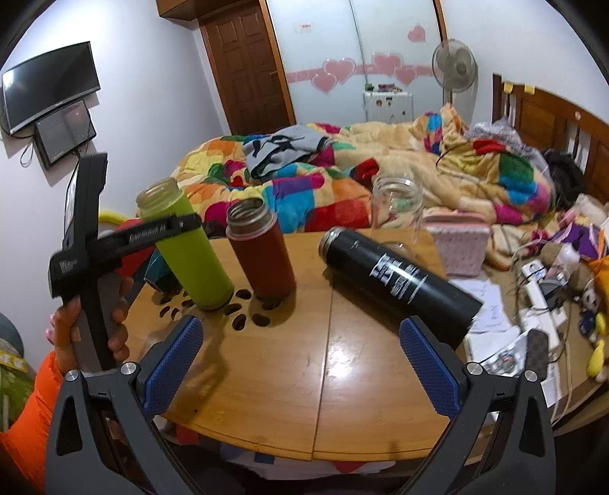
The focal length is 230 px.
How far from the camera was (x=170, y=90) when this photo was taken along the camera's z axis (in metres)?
1.572

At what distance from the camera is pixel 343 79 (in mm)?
1623

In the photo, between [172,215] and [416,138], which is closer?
[172,215]

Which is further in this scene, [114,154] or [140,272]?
[114,154]

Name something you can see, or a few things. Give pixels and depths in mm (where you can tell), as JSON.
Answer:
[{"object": "green cup", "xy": [187, 248], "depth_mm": 252}, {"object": "black flask", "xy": [396, 282], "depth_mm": 223}, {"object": "red-brown flask", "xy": [263, 251], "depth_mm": 252}, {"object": "clear glass jar", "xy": [396, 209]}, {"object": "colourful quilt", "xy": [343, 179], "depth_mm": 605}]

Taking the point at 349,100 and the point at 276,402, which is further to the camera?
the point at 349,100

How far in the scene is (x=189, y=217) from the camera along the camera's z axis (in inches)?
9.26

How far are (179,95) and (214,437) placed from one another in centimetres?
256.4

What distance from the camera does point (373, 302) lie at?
276 millimetres

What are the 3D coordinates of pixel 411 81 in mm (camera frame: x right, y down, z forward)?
(989, -1509, 1490)

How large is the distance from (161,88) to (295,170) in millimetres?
1869

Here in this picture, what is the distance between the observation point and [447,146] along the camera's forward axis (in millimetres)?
650

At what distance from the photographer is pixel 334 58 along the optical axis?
1.499m

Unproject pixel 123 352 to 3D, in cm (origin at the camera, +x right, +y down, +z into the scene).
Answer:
(-16.0, 9.1, 15.7)

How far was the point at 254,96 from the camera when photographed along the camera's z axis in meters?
2.288

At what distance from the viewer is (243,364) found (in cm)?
24.4

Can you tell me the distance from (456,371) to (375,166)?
63.6 centimetres

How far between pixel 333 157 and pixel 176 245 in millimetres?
663
